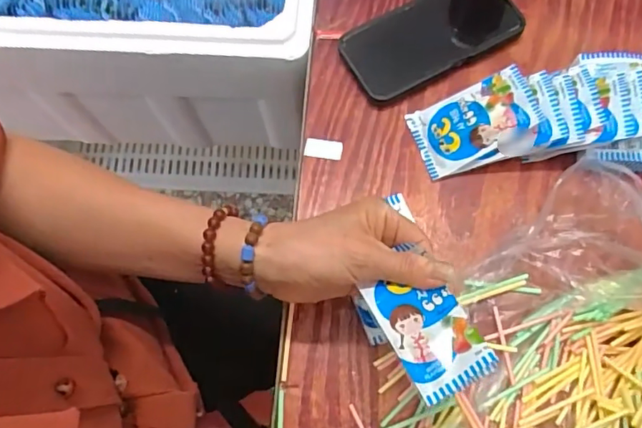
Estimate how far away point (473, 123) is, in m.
0.441
